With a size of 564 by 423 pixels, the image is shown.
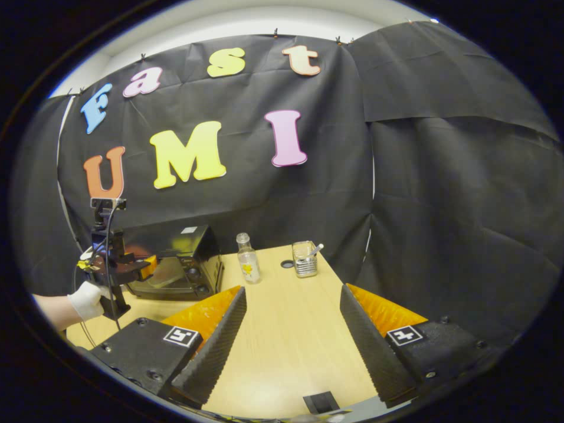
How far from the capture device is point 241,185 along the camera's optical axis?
825 millimetres

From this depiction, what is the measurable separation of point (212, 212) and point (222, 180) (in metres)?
0.169

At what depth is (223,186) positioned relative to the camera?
813mm

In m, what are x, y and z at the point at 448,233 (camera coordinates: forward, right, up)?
(0.511, 0.643, -0.093)

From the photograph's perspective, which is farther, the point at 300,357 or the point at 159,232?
the point at 159,232

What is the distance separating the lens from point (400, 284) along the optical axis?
2.584 feet

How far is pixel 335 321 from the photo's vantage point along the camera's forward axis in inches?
15.45

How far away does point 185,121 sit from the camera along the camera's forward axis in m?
0.706

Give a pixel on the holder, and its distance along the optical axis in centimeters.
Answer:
(305, 259), 59.2 centimeters

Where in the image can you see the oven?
(182, 259)

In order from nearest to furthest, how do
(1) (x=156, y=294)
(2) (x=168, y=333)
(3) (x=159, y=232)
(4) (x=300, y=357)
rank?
1. (2) (x=168, y=333)
2. (4) (x=300, y=357)
3. (1) (x=156, y=294)
4. (3) (x=159, y=232)

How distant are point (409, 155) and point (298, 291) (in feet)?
2.493

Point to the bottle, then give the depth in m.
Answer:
(247, 259), 0.561 m

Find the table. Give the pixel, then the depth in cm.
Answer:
(288, 353), 30.9 cm

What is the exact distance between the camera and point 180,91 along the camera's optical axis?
64.8cm

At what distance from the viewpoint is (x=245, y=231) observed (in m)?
0.881

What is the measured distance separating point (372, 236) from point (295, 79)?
1.074 meters

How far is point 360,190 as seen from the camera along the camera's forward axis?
94.0cm

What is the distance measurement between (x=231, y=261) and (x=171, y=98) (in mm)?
941

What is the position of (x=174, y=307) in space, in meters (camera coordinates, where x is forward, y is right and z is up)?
(0.471, -0.357, -0.351)

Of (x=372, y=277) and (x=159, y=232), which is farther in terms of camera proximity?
(x=372, y=277)
